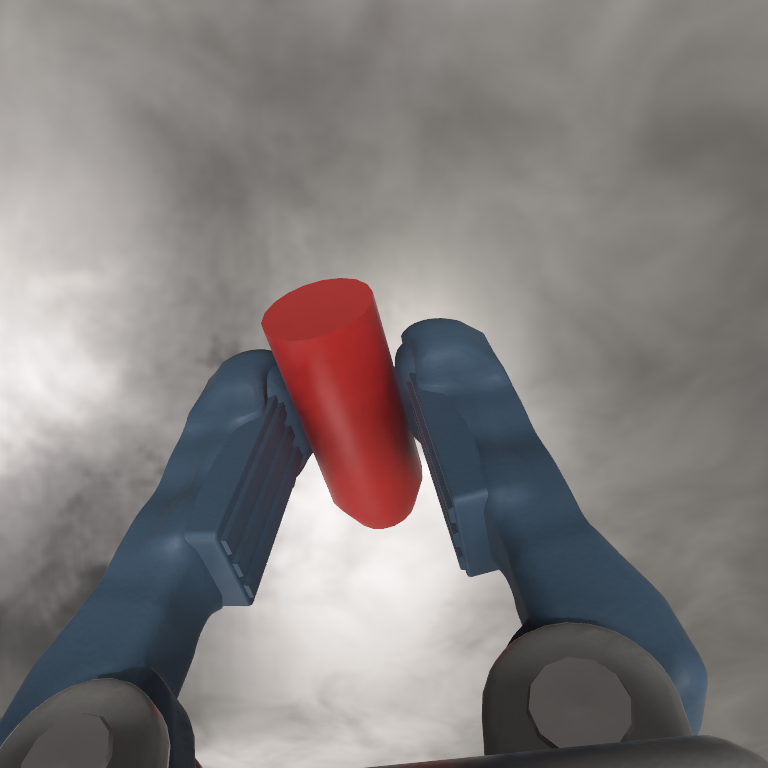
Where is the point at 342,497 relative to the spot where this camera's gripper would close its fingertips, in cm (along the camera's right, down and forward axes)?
(-0.2, 1.9, -0.4)

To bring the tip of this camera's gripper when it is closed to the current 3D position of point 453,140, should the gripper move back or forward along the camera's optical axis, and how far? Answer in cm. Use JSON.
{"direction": "forward", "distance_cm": 7.0}

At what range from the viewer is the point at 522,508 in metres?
0.083

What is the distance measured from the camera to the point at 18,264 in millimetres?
216

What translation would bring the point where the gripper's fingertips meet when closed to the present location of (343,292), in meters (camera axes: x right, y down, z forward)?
(-0.001, -0.015, -0.017)

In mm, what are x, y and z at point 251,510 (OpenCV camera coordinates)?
(-20, 19, 100)

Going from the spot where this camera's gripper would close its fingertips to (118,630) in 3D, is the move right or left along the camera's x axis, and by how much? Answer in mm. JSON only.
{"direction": "left", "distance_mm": 26}

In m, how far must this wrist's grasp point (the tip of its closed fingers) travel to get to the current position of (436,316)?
0.109

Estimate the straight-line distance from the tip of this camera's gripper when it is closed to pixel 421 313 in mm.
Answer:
108

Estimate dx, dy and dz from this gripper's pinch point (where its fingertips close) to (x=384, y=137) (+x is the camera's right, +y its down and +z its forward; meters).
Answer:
(0.006, -0.071, 0.070)

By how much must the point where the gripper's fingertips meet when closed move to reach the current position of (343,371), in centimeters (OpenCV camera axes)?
(-0.1, -0.3, -2.2)

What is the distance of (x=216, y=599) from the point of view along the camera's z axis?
9.6 centimetres

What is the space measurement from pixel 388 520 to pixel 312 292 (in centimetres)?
4.4

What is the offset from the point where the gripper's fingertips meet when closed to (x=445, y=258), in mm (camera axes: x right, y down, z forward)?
(25, -41, 92)

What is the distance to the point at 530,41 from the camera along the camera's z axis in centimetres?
17.8

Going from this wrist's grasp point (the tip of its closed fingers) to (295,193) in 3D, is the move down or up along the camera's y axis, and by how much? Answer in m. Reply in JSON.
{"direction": "up", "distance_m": 0.058}

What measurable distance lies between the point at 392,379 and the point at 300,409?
1.6 cm

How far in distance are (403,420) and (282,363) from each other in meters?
0.024

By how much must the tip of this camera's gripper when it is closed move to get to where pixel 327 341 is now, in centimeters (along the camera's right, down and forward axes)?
(-0.3, -0.7, -2.5)

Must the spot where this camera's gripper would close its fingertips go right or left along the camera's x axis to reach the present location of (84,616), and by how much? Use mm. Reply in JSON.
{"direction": "left", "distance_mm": 32}
